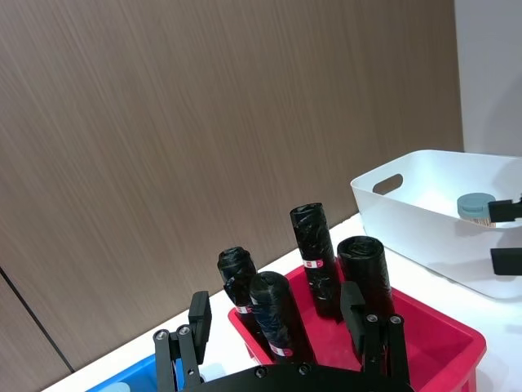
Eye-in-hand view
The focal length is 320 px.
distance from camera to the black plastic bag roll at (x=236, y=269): 14.9 inches.
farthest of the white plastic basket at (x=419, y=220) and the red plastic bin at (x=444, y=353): The white plastic basket.
